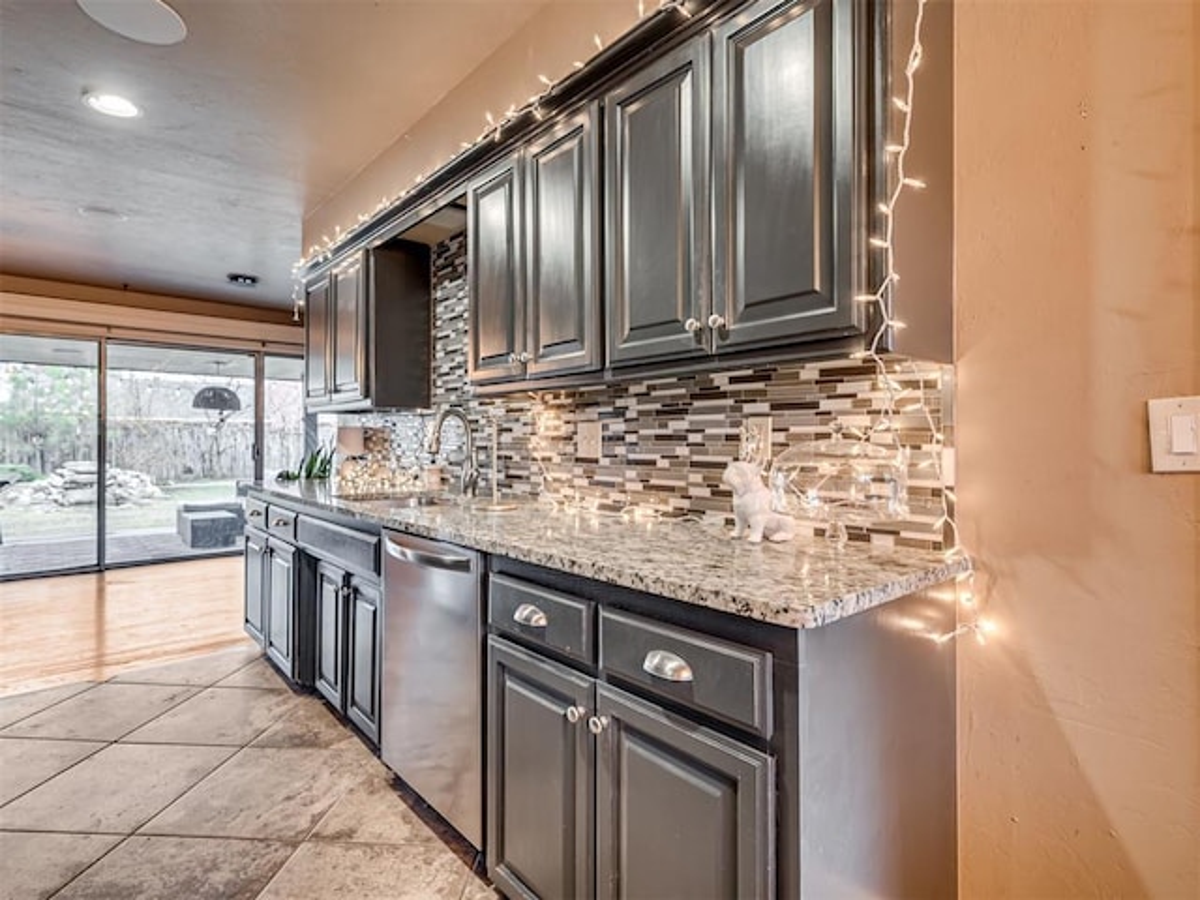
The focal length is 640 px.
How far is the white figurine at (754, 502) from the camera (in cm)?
149.5
